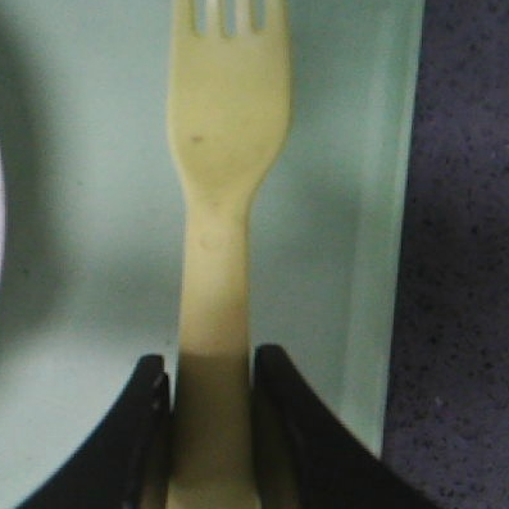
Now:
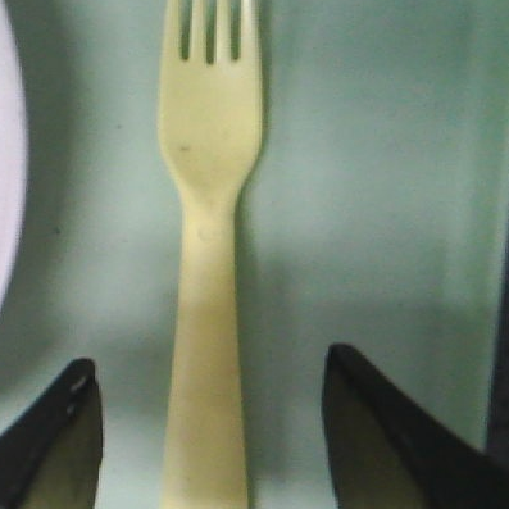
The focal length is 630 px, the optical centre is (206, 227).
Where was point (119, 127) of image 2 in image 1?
[78, 186]
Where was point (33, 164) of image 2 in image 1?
[4, 217]
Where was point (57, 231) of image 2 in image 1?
[24, 274]
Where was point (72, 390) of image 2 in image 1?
on the gripper
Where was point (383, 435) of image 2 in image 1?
on the gripper
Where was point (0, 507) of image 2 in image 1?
on the gripper
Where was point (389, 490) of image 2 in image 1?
on the gripper
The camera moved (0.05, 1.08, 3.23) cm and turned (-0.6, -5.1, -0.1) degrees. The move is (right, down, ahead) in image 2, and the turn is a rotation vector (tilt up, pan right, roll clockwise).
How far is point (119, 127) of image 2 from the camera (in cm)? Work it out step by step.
Same point in image 1: (78, 186)
Lens distortion: small
With the camera's turn undone = (78, 186) rotated by (0.6, 5.1, 0.1) degrees = (136, 180)
Shift in y = 180 − 127 = 53 px
Pixels from centre = 180 − 227 = -47 px
Depth = (focal length × move down − pixels from centre × move ahead) / shift = (630 × 1.08 − (-47) × 3.23) / 53 = (680.4 − (-151.81)) / 53 = 832.21 / 53 = 15.7 cm
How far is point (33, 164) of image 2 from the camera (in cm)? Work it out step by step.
Same point in image 1: (4, 217)
Lens distortion: small
With the camera's turn undone = (4, 217) rotated by (0.6, 5.1, 0.1) degrees = (64, 210)
Shift in y = 210 − 164 = 46 px
Pixels from centre = 210 − 227 = -17 px
Depth = (focal length × move down − pixels from centre × move ahead) / shift = (630 × 1.08 − (-17) × 3.23) / 46 = (680.4 − (-54.91)) / 46 = 735.31 / 46 = 16.0 cm
